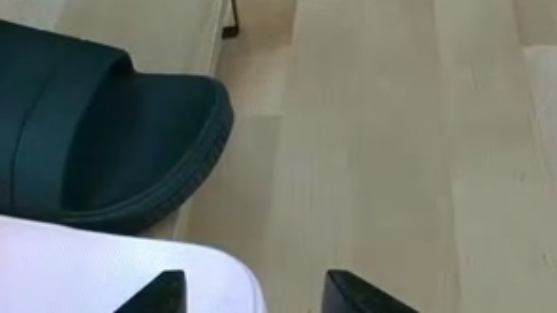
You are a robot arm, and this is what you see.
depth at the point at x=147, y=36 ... 37.1 centimetres
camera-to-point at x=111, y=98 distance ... 27.8 centimetres
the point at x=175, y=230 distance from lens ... 27.1 centimetres
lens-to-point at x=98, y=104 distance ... 26.7 centimetres
